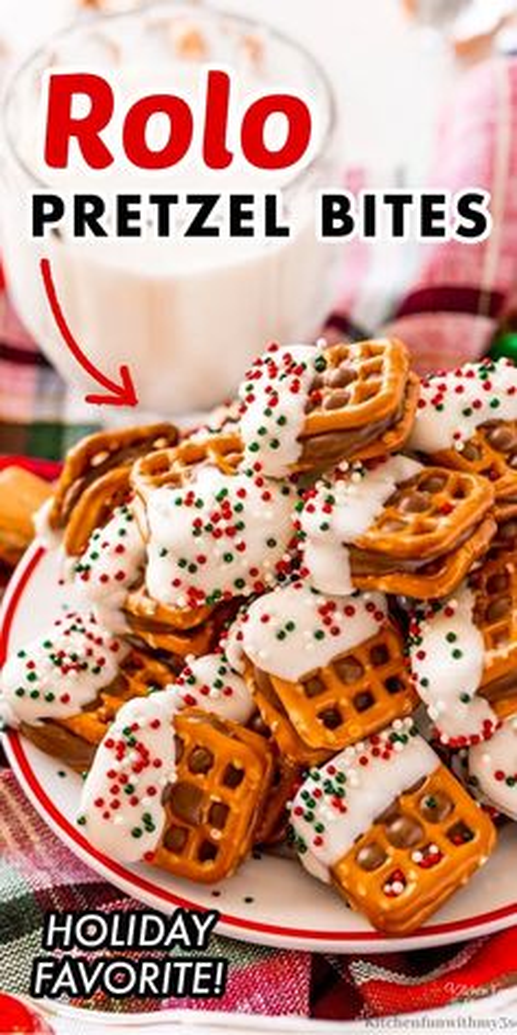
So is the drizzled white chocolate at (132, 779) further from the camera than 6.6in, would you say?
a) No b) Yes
b
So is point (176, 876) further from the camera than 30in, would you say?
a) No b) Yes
a
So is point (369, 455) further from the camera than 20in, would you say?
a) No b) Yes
a
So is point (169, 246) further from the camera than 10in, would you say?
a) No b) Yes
b
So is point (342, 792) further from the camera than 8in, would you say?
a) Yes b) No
a
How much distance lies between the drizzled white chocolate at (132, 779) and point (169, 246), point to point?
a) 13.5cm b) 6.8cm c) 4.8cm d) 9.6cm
a
